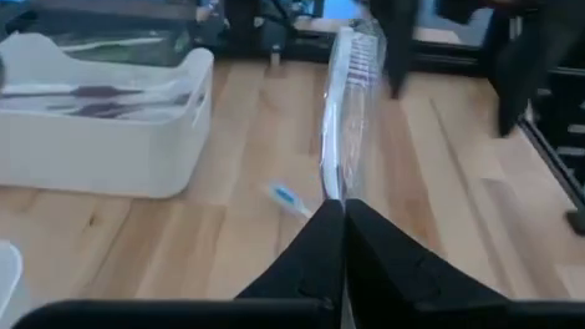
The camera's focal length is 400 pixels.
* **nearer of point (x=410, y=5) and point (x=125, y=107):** point (x=410, y=5)
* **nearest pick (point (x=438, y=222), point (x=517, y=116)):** point (x=517, y=116)
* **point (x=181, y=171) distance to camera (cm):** 33.8
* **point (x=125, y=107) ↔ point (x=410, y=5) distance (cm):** 25.4
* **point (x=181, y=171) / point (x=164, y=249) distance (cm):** 6.5
